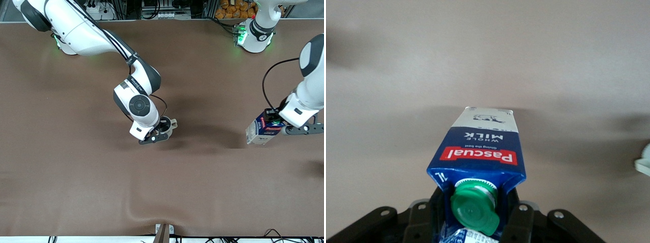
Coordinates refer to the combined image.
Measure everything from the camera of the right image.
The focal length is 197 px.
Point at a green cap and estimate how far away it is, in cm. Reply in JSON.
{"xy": [473, 207], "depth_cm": 12.3}
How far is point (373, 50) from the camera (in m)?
0.405
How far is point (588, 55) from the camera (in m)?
0.404
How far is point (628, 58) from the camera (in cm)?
40.5
